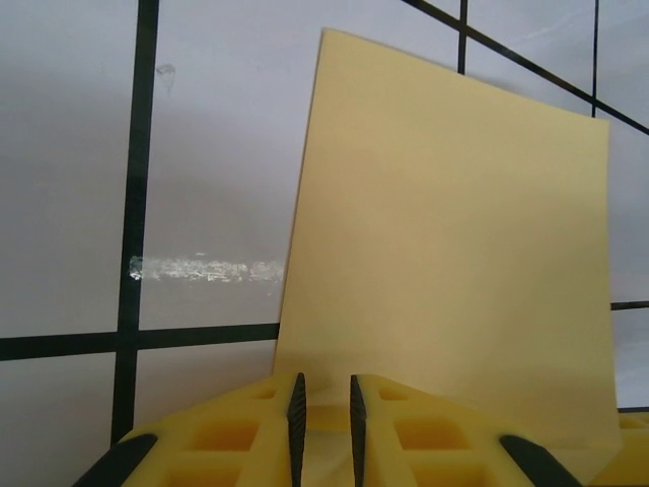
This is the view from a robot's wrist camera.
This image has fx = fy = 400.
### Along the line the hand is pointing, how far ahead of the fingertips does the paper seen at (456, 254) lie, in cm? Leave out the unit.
4.9

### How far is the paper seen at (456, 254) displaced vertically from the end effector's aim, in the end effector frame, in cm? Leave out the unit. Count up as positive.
1.1

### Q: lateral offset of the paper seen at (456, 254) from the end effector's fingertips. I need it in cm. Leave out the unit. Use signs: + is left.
-4.3

